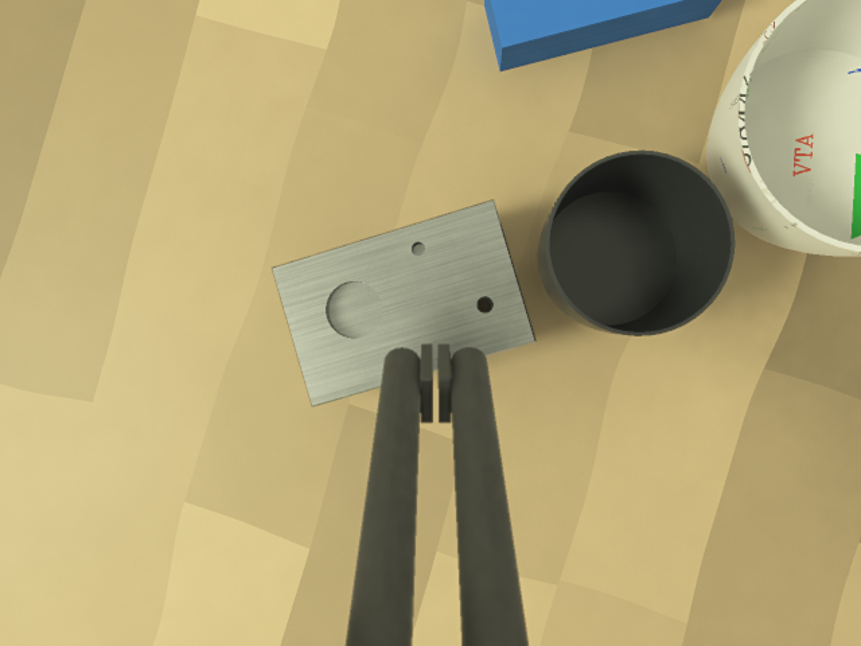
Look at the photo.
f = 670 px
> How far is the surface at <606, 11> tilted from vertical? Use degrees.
about 89°
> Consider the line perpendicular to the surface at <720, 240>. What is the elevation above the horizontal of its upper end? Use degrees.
about 0°
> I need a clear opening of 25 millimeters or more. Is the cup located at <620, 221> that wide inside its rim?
yes
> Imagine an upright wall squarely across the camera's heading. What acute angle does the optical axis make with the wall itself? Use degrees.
about 4°
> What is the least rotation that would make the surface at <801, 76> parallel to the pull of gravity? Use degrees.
about 90°
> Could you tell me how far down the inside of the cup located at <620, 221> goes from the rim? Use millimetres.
about 42 millimeters
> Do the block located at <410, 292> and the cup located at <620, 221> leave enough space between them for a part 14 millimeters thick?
no
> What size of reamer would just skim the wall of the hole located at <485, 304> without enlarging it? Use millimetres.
about 5 millimeters
